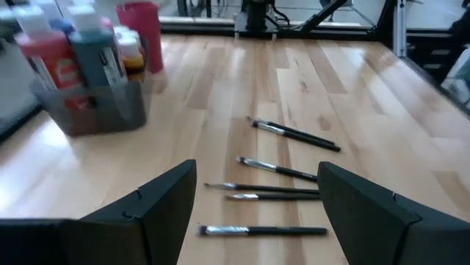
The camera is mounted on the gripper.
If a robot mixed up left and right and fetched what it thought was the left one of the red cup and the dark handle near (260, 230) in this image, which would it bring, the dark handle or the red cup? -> the dark handle
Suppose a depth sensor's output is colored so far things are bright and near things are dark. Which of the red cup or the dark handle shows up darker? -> the dark handle
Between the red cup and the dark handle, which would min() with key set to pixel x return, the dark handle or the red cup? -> the red cup
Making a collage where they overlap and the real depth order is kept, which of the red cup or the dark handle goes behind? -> the red cup
